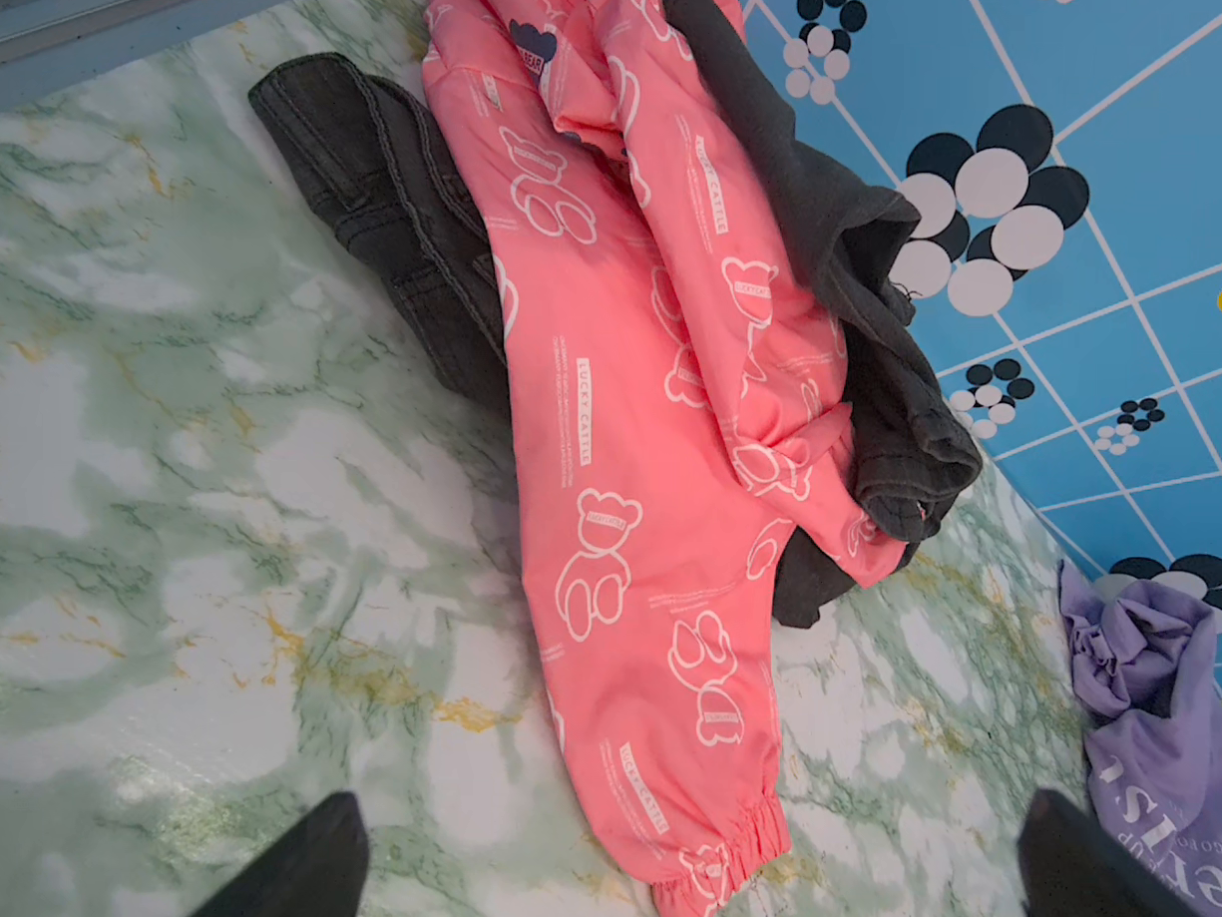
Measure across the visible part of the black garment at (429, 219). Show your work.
True span ≈ 5.7 cm
Edges: (360, 260), (469, 196)
Span in the image = √((469 − 360)² + (260 − 196)²) = 126 px
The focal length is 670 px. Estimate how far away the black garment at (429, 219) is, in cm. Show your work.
Distance = focal length × true span ÷ span in the image = 670 × 5.7 ÷ 126 = 30.3 cm
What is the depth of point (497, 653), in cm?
29.5
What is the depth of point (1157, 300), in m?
0.577
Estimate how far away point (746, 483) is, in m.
0.304
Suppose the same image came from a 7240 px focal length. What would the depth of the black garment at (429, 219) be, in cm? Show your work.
Distance = focal length × true span ÷ span in the image = 7240 × 5.7 ÷ 126 = 327.5 cm
